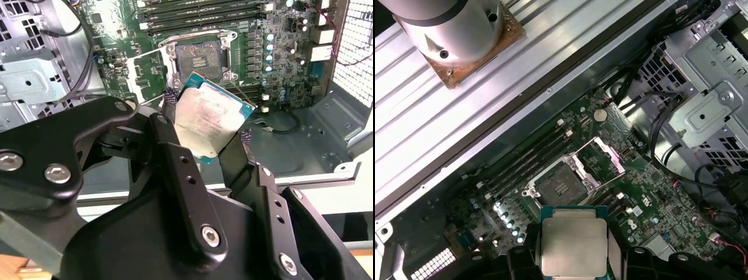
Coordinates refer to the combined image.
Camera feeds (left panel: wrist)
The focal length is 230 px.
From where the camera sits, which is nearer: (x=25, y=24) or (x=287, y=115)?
(x=25, y=24)

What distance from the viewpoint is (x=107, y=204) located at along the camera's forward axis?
26.1 centimetres

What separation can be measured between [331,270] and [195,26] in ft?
0.93

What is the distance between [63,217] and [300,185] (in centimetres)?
23.2

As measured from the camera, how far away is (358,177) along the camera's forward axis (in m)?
0.23

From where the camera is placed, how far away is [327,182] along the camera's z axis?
234 mm

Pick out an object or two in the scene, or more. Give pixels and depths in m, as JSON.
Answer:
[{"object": "cpu", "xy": [211, 120], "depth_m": 0.145}]

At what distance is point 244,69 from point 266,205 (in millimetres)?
265

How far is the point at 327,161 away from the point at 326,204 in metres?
0.05

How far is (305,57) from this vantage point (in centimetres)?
30.1

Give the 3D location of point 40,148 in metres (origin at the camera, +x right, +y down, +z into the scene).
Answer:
(-0.042, 0.003, 0.066)

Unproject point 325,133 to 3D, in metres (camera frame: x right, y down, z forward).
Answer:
(0.162, -0.006, 0.265)

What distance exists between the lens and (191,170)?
82 mm

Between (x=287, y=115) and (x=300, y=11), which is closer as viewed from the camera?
(x=300, y=11)

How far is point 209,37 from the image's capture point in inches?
11.60

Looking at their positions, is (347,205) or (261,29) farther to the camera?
(261,29)

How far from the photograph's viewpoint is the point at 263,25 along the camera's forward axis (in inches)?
11.27

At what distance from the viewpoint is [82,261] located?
51 millimetres
